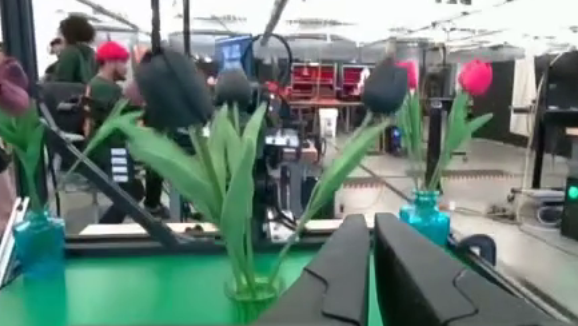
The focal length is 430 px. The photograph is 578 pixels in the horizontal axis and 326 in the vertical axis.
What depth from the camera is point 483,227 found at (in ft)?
11.76

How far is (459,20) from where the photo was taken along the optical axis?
16.420ft

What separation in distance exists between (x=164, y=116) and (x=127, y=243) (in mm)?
494

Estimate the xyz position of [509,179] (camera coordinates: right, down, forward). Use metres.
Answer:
(2.547, 0.193, 4.843)

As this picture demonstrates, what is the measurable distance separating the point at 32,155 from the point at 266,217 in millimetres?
374

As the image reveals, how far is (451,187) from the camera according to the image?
15.600 feet

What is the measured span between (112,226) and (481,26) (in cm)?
515.2

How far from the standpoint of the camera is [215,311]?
57.5 cm

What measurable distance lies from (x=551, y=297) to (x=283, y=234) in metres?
2.23

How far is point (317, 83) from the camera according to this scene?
5.06 metres

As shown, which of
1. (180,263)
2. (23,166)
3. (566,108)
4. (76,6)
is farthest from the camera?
(76,6)

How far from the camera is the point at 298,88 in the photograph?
5.13 m

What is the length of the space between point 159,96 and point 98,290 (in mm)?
394

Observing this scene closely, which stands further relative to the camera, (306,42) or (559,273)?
(306,42)

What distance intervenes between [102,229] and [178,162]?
2.246 feet

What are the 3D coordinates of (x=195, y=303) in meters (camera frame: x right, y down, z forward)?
(-0.125, 0.190, 0.598)

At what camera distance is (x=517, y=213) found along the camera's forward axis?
378.7 cm

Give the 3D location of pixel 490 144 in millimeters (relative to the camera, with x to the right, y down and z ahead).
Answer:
(2737, -244, 5706)

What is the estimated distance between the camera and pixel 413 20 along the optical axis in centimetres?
502.2

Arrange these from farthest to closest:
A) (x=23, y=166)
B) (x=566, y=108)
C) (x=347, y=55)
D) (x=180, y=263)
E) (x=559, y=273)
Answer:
(x=347, y=55) → (x=566, y=108) → (x=559, y=273) → (x=180, y=263) → (x=23, y=166)

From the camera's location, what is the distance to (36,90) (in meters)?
0.72

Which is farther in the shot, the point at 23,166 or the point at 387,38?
the point at 387,38

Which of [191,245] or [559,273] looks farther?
[559,273]
